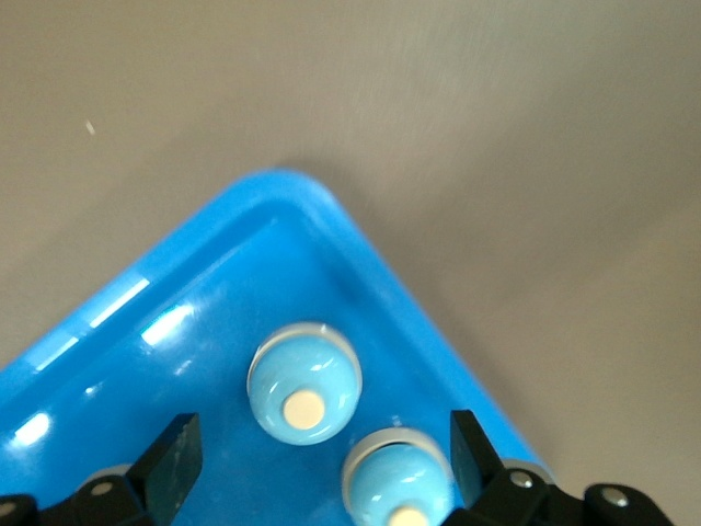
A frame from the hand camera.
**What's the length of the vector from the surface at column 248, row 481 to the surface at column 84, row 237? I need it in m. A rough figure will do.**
0.17m

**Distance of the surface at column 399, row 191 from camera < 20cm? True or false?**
False

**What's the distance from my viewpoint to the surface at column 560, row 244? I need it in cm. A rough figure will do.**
25cm

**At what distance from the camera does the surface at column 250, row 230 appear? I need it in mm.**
227mm

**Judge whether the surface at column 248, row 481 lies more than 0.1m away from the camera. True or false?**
True

